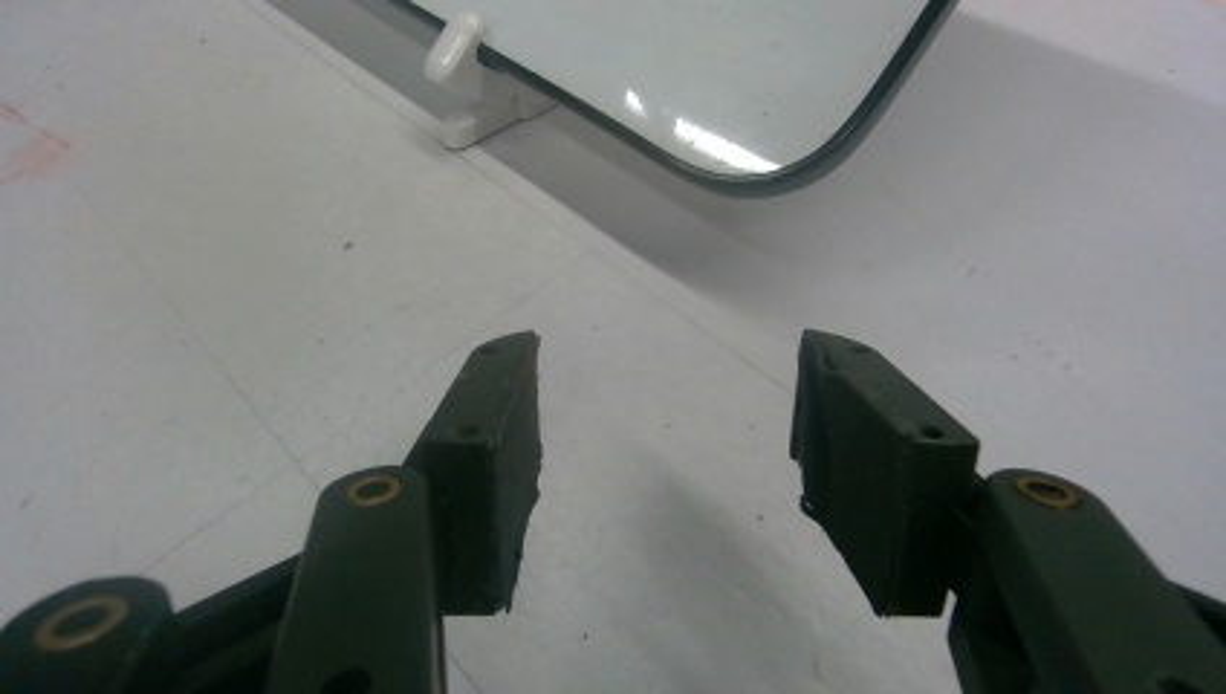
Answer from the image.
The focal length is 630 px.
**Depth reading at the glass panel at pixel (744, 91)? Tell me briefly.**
The z-distance from the camera to the glass panel at pixel (744, 91) is 0.149 metres.

